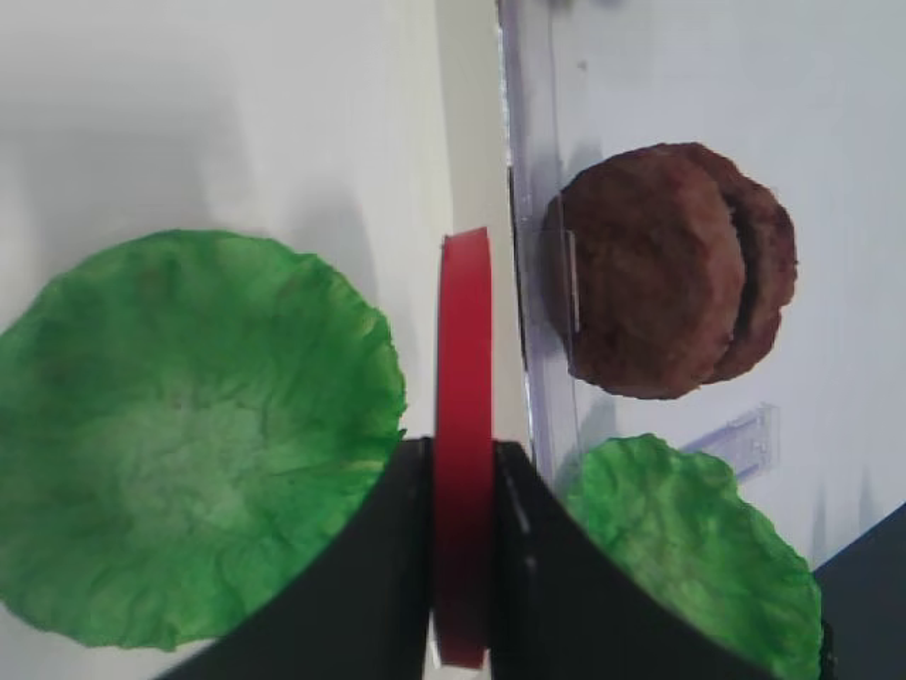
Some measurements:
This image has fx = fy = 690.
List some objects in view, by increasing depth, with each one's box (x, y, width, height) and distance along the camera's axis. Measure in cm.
green lettuce leaf: [0, 231, 405, 418]; 18.7 cm
brown meat patty: [664, 143, 133, 239]; 21.5 cm
brown meat patty: [546, 147, 199, 253]; 22.0 cm
green lettuce leaf: [566, 435, 256, 245]; 27.7 cm
clear plastic container: [501, 0, 405, 565]; 37.8 cm

